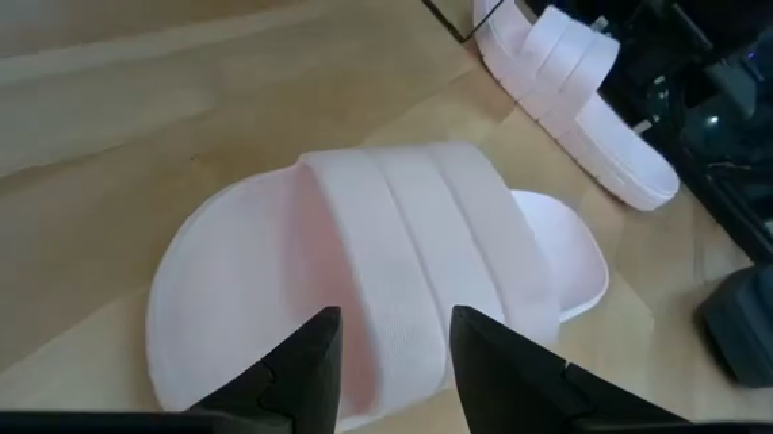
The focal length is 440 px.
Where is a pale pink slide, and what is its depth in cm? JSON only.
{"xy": [550, 58], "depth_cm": 35.1}
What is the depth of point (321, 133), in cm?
22.0
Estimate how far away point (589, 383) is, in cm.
6.5
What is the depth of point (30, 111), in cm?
14.4
